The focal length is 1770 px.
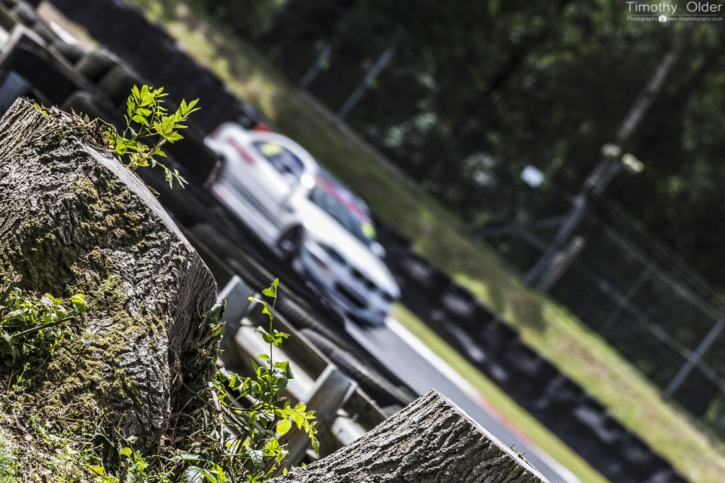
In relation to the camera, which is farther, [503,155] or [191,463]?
[503,155]

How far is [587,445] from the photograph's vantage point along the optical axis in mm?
30391

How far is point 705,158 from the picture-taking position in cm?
6112

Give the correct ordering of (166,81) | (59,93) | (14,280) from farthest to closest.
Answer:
(166,81) > (59,93) > (14,280)

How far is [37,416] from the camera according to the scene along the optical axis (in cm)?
561

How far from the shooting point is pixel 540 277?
1706 inches

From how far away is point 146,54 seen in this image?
33469 millimetres

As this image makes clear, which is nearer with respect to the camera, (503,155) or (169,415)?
(169,415)

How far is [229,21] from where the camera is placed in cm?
5000

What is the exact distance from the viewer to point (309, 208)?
2656cm

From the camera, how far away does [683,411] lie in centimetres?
4084

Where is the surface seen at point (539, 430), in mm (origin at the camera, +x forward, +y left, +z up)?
(30078, -3009, -3214)

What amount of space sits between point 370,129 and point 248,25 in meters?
5.92

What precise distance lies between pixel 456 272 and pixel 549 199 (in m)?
7.24

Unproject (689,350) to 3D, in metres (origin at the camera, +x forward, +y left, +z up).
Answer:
(41.37, -7.67, -2.55)

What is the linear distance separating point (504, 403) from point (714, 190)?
31737mm

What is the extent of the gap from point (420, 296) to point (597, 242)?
11.4 metres

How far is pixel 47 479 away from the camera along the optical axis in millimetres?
5336

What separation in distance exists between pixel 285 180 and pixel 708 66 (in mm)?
35366

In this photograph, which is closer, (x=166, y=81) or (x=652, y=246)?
(x=166, y=81)

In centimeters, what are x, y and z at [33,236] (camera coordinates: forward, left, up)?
(594, 111, 2)

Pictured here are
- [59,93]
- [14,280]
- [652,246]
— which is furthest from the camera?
[652,246]

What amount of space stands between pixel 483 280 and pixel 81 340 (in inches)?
1343
